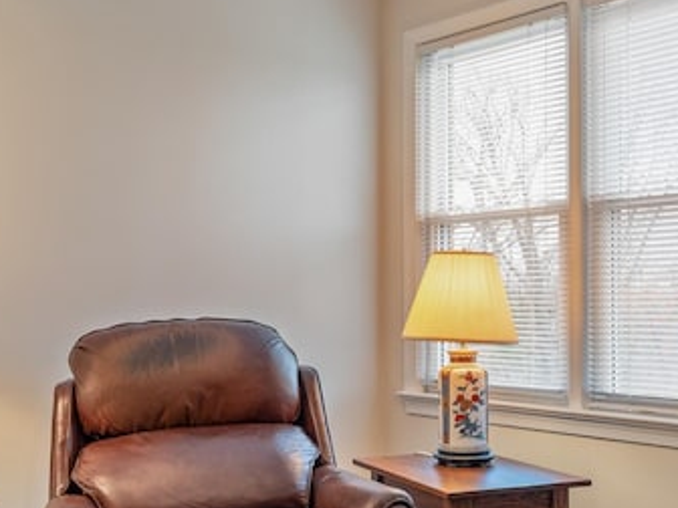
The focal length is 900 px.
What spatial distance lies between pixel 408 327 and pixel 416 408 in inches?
35.9

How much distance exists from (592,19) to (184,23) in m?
1.46

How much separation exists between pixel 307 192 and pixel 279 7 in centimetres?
74

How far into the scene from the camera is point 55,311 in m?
3.02

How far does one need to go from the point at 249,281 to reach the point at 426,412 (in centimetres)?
92

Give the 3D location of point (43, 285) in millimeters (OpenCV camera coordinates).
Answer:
(-976, 105, 2998)

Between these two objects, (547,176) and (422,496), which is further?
(547,176)

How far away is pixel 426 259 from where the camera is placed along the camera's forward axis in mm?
3773

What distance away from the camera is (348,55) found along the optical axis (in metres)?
3.87

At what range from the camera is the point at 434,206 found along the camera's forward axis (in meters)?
3.75

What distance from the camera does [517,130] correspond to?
3.44m

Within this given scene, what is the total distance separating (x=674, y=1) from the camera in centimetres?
293

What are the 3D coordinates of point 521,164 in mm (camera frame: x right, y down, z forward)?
(691, -338, 3415)

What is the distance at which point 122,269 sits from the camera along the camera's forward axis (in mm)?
3172

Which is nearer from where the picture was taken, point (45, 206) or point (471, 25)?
point (45, 206)

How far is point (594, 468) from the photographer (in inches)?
121

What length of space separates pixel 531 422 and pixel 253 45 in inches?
70.5

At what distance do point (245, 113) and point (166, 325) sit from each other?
1.05 m

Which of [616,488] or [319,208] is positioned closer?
[616,488]

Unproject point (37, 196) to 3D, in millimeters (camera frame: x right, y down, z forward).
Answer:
(-991, -187, 2999)

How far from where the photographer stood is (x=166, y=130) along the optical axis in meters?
3.30
